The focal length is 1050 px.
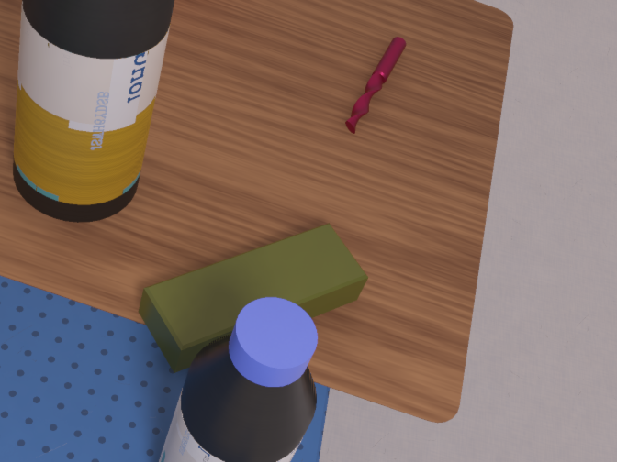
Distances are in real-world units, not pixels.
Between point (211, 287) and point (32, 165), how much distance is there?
0.111 metres

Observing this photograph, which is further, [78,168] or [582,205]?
[582,205]

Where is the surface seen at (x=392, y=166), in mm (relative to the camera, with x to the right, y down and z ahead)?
(51, -39, 636)

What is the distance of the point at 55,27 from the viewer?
451 millimetres

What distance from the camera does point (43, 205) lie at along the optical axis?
1.780 ft

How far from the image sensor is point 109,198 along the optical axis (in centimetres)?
54.3

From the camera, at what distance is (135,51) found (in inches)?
18.35

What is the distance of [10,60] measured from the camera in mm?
610

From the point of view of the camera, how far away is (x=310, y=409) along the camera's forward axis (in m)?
0.400

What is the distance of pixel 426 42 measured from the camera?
71.9 cm

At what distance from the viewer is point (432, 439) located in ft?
4.203

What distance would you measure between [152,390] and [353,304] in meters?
0.123

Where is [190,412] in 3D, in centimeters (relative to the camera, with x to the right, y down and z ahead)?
(-4.5, 6.9, 39.4)

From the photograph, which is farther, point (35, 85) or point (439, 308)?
point (439, 308)

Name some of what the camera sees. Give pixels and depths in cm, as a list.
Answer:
- block (244, 279): 52.4 cm
- bottle (248, 390): 37.7 cm

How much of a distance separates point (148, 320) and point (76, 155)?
0.290 ft

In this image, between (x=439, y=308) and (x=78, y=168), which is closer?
(x=78, y=168)

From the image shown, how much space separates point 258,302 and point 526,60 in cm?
150.7
